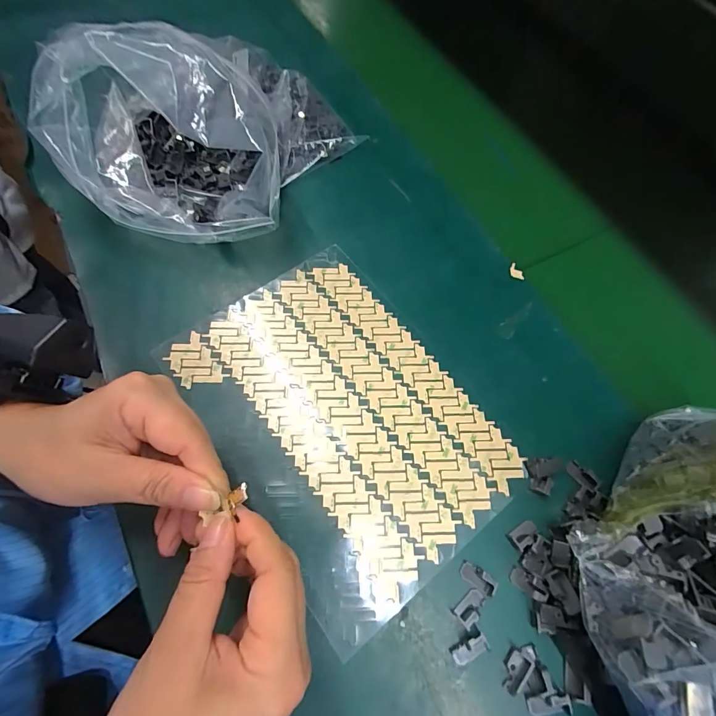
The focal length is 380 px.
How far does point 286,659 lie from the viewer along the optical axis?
0.142m

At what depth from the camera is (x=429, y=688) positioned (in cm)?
21.9

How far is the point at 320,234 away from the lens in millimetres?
351

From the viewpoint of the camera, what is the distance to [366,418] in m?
0.281

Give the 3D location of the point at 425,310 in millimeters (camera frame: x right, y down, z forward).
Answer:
(57, -40, 321)

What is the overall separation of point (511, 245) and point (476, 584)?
27.8 cm

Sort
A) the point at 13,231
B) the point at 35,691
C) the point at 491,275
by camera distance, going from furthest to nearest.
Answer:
1. the point at 13,231
2. the point at 491,275
3. the point at 35,691

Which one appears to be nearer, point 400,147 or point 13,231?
point 400,147

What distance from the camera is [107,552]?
0.279 meters

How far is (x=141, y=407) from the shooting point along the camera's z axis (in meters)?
0.178

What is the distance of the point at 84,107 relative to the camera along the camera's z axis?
1.044 feet

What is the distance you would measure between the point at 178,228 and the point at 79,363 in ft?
0.505

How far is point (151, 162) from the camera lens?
361mm

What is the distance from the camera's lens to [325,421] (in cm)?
27.9

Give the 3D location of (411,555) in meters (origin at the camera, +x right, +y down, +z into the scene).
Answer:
(0.034, 0.127, 0.246)

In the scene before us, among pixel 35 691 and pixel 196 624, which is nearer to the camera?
pixel 196 624

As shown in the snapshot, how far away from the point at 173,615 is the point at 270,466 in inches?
4.55

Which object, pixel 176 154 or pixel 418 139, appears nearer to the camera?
pixel 176 154

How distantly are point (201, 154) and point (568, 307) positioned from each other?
14.31 inches

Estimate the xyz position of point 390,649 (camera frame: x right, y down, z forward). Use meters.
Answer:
(0.019, 0.172, 0.227)

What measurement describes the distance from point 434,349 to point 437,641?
0.192 m

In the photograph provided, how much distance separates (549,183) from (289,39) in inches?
14.72

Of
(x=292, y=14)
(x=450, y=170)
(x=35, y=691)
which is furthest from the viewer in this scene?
(x=292, y=14)
